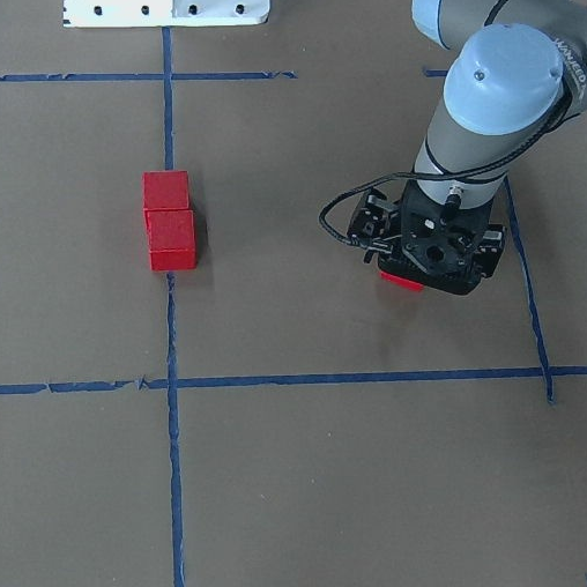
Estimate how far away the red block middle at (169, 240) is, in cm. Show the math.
Endpoints: (169, 210), (169, 270)
Actual size ~ 6.5 cm
Apparent size = 270 - 210 = 60 px
Focal length ~ 800 px
Distance = focal length * actual size / apparent size = 800 * 6.5 / 60 = 86.7 cm
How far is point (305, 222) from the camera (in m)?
0.92
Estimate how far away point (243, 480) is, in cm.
79.9
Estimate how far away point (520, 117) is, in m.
0.58
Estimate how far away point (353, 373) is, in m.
0.85
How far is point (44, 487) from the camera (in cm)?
78.6
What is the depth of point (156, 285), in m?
0.88
